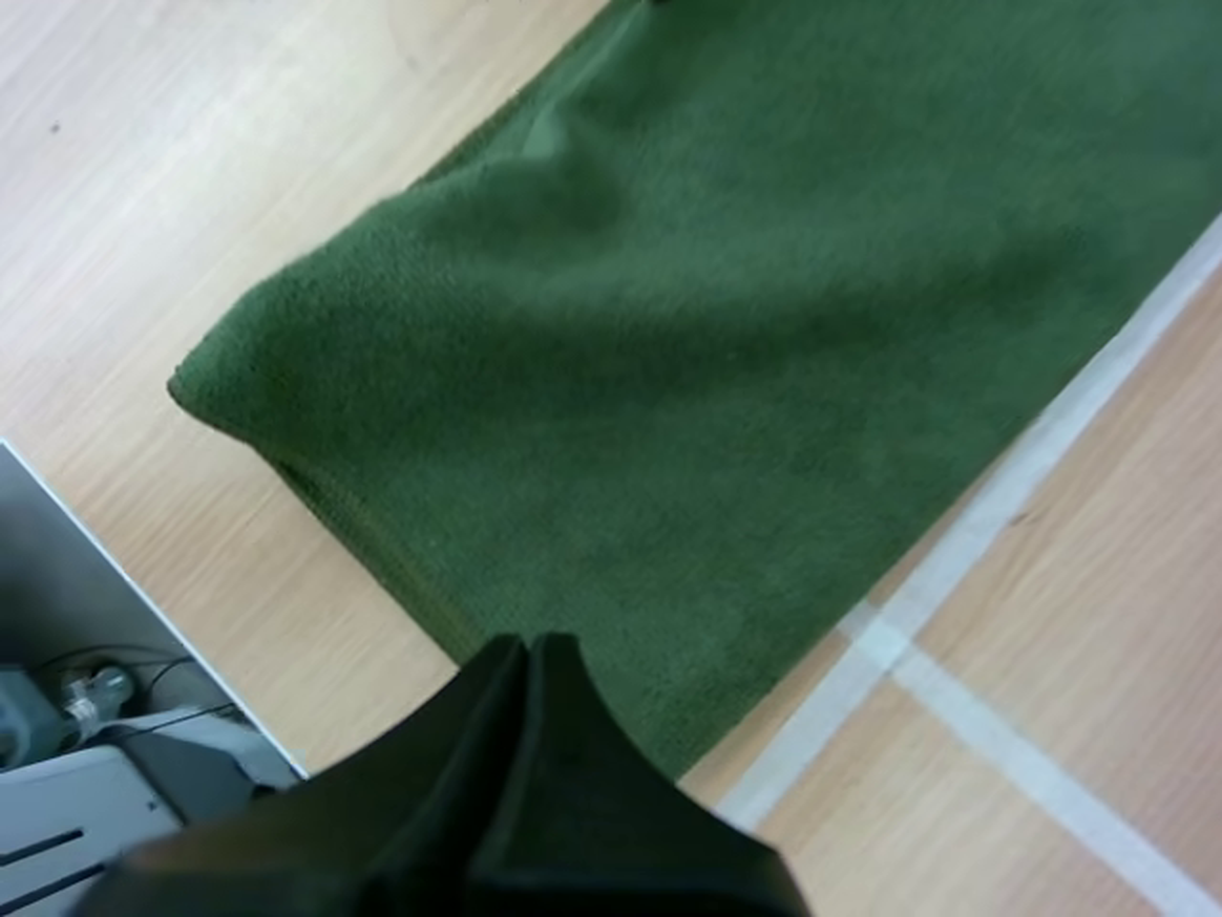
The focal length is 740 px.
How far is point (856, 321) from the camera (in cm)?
22.1
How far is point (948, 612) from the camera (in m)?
0.213
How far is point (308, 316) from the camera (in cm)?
20.4
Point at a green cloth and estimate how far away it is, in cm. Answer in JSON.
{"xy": [655, 371], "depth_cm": 22.2}
